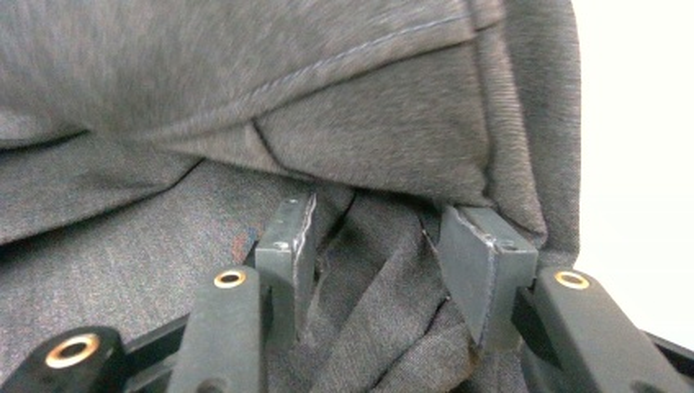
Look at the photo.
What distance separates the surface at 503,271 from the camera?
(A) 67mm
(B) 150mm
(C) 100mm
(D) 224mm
A
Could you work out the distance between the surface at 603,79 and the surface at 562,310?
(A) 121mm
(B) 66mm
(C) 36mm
A
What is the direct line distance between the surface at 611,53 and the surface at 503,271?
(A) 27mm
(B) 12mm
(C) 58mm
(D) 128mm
D
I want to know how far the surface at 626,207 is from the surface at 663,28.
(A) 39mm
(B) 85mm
B
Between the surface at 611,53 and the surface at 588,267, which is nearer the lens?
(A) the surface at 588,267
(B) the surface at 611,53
A
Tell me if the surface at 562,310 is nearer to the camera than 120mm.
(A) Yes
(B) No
A
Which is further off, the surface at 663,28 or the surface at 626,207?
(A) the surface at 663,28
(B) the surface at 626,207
A
